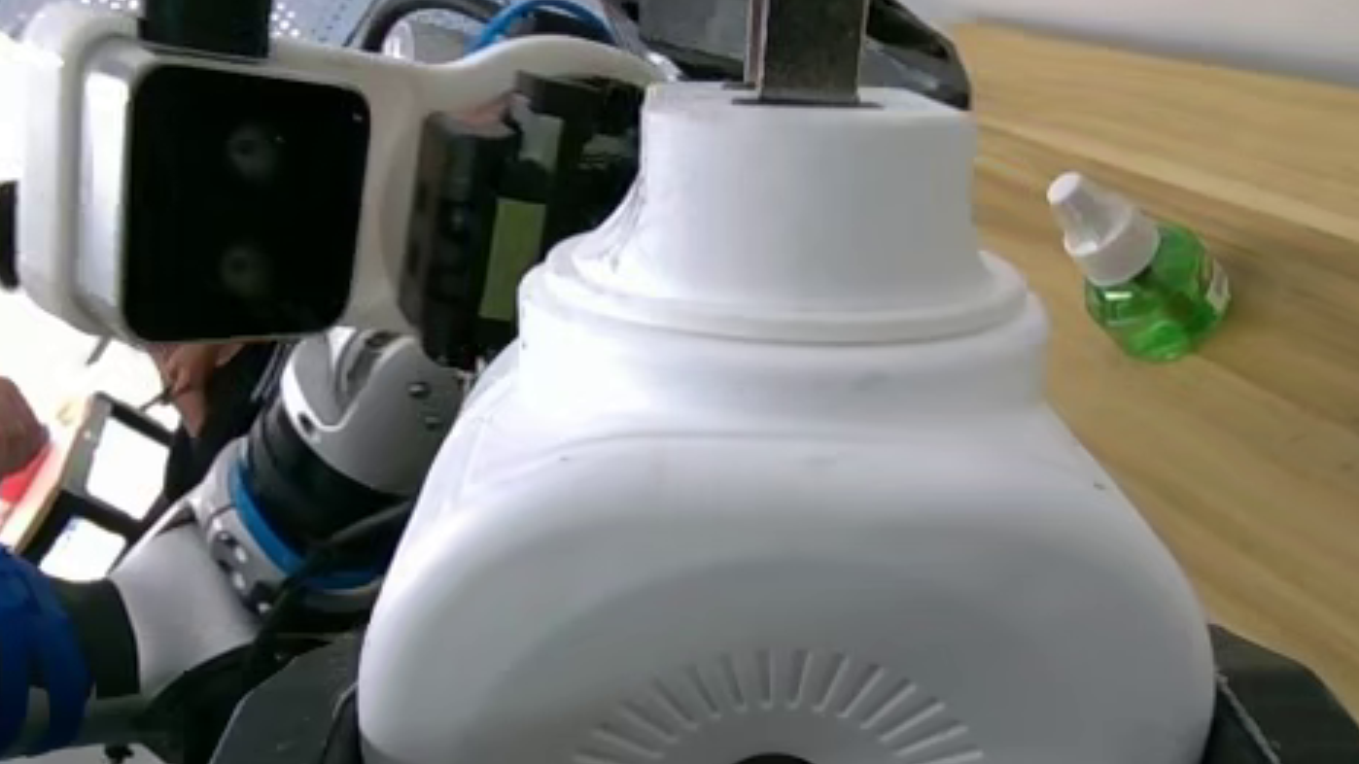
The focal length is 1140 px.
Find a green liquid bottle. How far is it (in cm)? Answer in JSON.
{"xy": [1159, 295], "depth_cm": 39.3}
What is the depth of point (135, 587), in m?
0.339
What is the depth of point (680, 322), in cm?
6.9
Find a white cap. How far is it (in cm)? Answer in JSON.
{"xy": [1112, 240], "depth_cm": 38.3}
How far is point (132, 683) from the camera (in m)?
0.330
